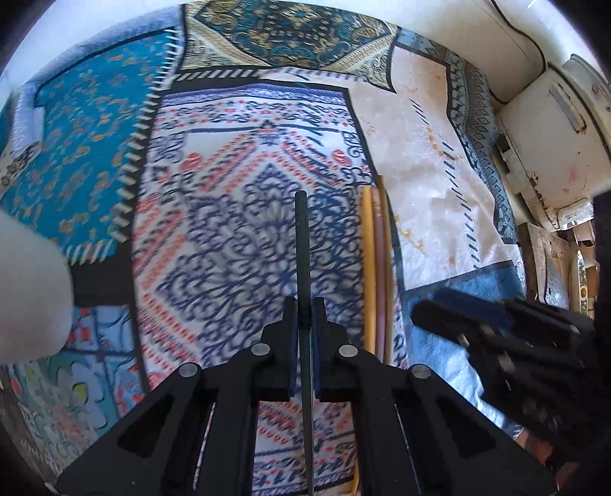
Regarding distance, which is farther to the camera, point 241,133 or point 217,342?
point 241,133

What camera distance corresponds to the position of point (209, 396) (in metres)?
0.061

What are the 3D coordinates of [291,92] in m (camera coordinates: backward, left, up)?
(-0.174, 0.012, 0.134)

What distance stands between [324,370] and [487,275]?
0.673 feet

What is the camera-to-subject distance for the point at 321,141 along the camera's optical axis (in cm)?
16.5

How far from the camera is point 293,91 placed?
175mm

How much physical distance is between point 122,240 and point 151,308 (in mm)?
46

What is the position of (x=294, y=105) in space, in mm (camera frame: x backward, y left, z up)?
(-170, 10, 117)

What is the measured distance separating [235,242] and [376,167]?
0.120 metres

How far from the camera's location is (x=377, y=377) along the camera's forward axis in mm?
64

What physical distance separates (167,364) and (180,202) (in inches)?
3.75

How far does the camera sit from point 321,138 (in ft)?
0.544

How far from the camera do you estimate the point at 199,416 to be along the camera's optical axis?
0.054 meters

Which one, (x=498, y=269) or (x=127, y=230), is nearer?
(x=127, y=230)

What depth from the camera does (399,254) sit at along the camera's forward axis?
0.504 feet

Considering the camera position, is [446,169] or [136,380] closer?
[136,380]

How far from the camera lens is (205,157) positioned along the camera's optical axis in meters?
0.139

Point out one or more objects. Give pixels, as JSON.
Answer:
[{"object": "dark green chopstick", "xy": [301, 244]}]
